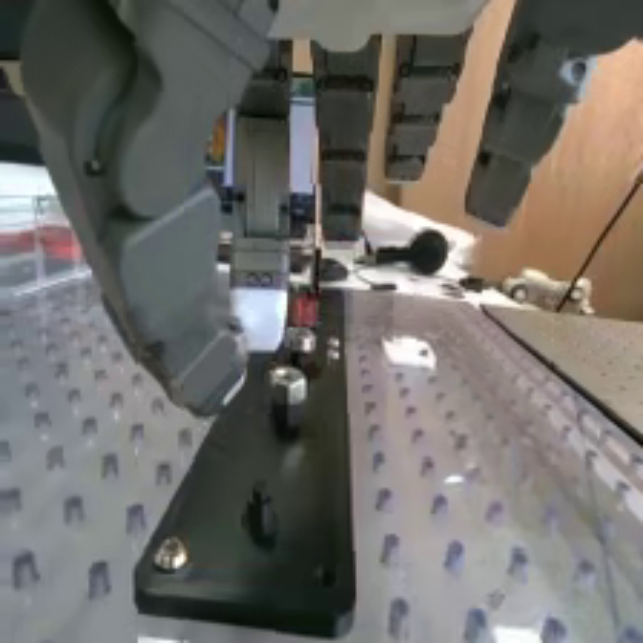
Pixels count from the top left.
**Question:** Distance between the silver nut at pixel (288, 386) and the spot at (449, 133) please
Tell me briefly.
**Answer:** About 2672 mm, straight-line.

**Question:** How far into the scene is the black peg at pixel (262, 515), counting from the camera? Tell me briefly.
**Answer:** Its depth is about 138 mm.

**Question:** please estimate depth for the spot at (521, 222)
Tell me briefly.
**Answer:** The spot at (521, 222) sits about 2731 mm away.

